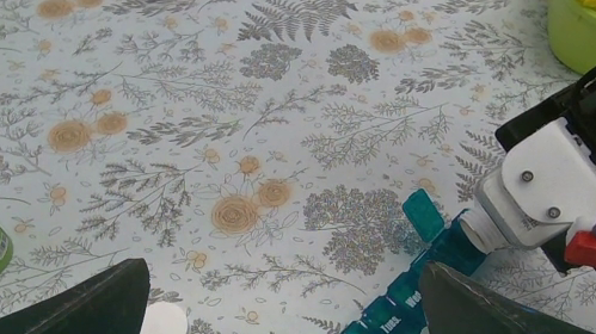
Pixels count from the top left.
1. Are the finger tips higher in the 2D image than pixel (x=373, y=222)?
no
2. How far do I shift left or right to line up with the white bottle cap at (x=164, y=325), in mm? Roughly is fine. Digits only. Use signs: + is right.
-91
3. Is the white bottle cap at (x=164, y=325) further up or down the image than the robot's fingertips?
down
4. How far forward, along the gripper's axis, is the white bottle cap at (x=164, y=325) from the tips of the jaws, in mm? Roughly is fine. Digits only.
76
